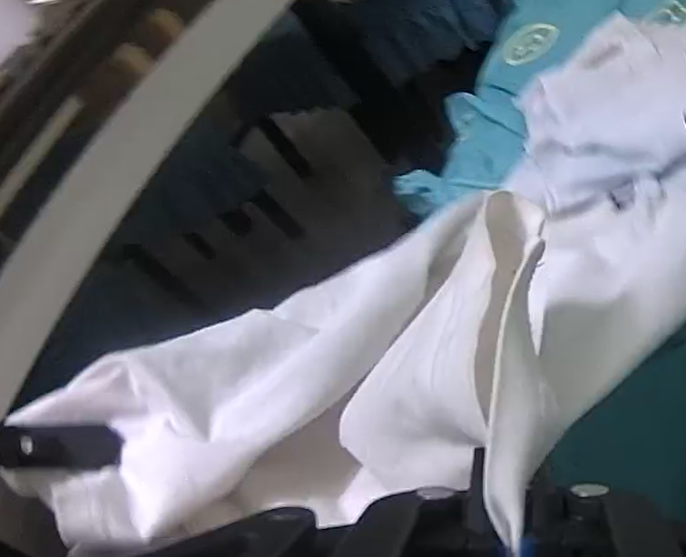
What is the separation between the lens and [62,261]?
2.427ft

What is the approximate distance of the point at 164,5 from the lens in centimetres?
87.9

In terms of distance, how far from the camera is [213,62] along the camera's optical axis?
886mm

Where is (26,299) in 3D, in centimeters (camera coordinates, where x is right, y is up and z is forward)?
(-36.2, -2.0, 70.6)

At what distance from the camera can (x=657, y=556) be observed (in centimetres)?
7.0

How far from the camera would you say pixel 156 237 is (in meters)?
1.328

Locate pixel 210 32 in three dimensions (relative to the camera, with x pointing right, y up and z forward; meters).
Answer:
(-0.195, 0.334, 0.879)

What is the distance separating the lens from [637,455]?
1.226 ft

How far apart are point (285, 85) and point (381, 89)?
1.400 ft

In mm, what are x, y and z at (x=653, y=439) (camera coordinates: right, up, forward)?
(188, -100, 375)

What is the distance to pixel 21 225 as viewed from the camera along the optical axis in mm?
730

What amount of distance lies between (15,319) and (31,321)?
1.9 cm

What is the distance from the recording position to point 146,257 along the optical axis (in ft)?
4.381

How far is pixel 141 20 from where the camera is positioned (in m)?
0.851

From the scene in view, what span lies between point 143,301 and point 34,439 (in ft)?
3.518

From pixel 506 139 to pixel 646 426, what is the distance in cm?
39.1
